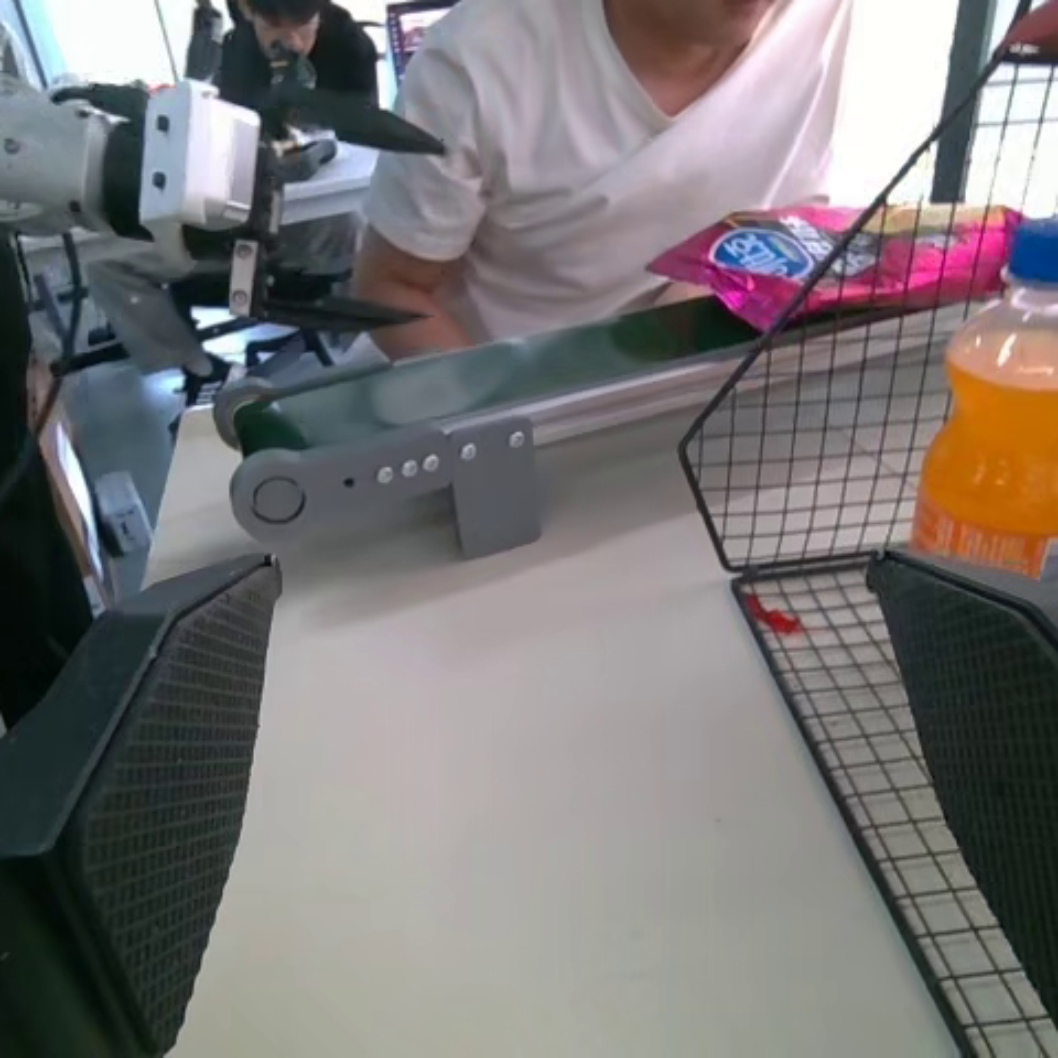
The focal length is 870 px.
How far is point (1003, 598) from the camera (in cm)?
7.6
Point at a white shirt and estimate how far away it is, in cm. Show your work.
Location: (633, 124)
Endpoints: (375, 170), (825, 170)
Apparent span = 825 - 375 = 450 px
Real span ≈ 44.3 cm
Depth = focal length * real span / apparent span = 870 * 44.3 / 450 = 85.6 cm
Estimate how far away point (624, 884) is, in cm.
26.7
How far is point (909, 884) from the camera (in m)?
0.257
